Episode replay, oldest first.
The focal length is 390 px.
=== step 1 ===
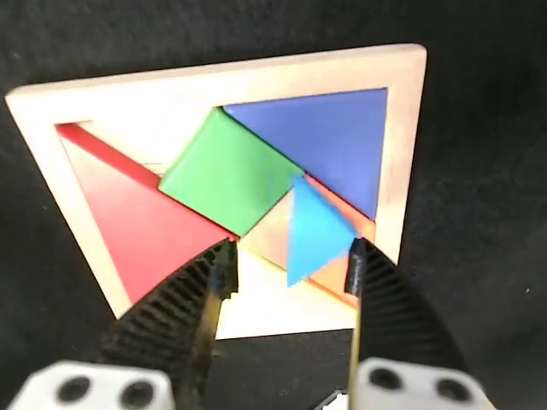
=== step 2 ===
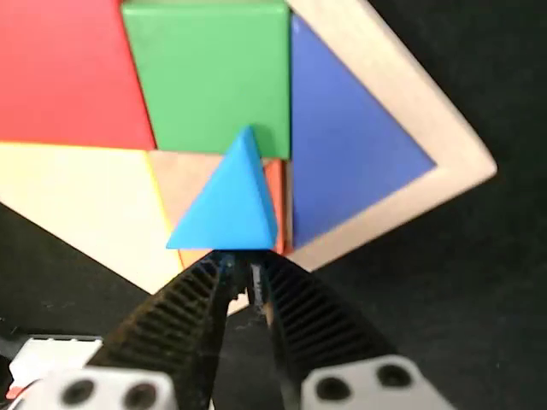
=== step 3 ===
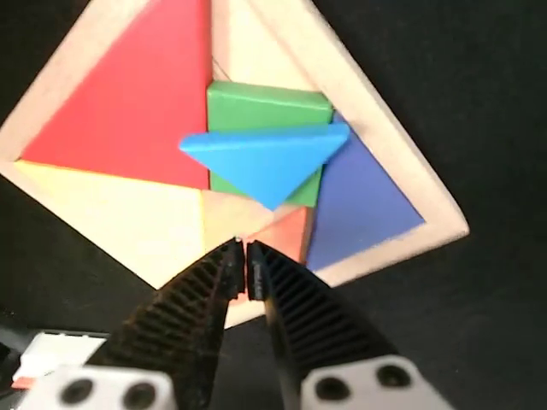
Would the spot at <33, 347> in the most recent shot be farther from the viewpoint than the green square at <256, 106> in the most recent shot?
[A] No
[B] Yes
B
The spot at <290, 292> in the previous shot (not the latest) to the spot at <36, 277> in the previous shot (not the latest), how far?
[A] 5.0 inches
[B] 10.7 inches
A
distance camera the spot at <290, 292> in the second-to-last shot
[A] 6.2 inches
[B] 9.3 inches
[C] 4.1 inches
C
